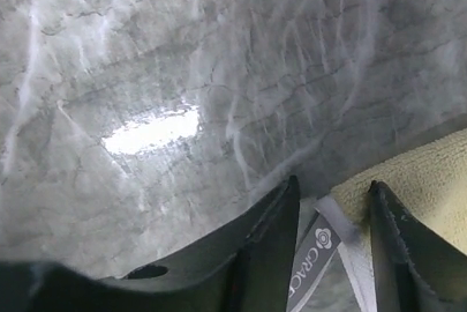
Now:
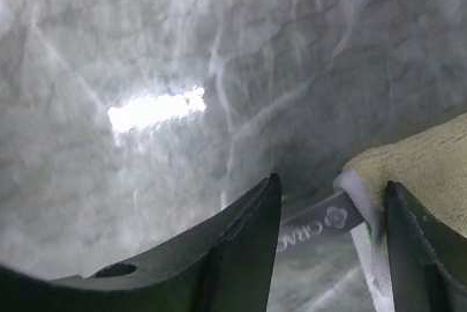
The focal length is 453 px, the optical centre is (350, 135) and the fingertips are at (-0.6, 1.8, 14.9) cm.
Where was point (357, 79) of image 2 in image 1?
[364, 131]
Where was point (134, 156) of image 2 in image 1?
[157, 218]
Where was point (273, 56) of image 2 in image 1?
[286, 117]
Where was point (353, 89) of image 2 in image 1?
[361, 141]
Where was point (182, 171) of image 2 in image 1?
[203, 228]
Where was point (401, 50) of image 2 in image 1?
[405, 102]
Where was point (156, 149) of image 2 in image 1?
[178, 210]
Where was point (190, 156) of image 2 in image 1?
[211, 214]
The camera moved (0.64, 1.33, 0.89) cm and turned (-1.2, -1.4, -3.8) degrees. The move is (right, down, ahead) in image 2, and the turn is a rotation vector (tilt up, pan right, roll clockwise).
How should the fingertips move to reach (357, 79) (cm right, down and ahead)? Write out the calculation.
Match in image 1: (364, 131)
Lens distortion: small
With the camera's turn undone = (364, 131) rotated by (1.2, 1.4, 3.8) degrees = (376, 123)
Shift in y = 123 - 79 = 44 px
Pixels from centre = 123 - 135 = -12 px
Depth = (focal length * move down - pixels from centre * move ahead) / shift = (453 * 1.33 - (-12) * 0.89) / 44 = (602.49 - (-10.68)) / 44 = 613.17 / 44 = 13.9 cm
Right of the camera = (x - centre x) * depth / focal length = (357 - 350) * 13.9 / 453 = 0.2 cm
Down from the camera = (y - centre y) * depth / focal length = (79 - 135) * 13.9 / 453 = -1.7 cm
Offset = (right, down, depth) - fingertips = (0.2, -1.7, 13.9) - (-0.6, 1.8, 14.9) = (0.8, -3.5, -1.0) cm
Between the fingers? no
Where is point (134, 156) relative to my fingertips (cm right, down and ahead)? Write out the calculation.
Match in image 1: (157, 218)
Lens distortion: small
With the camera's turn undone = (157, 218) rotated by (1.2, 1.4, 3.8) degrees = (166, 195)
Shift in y = 195 - 156 = 39 px
Pixels from centre = 195 - 135 = 60 px
Depth = (focal length * move down - pixels from centre * move ahead) / shift = (453 * 1.33 - 60 * 0.89) / 39 = (602.49 - 53.4) / 39 = 549.09 / 39 = 14.1 cm
Right of the camera = (x - centre x) * depth / focal length = (134 - 350) * 14.1 / 453 = -6.7 cm
Down from the camera = (y - centre y) * depth / focal length = (156 - 135) * 14.1 / 453 = 0.7 cm
Offset = (right, down, depth) - fingertips = (-6.7, 0.7, 14.1) - (-0.6, 1.8, 14.9) = (-6.1, -1.1, -0.8) cm
Between the fingers? no
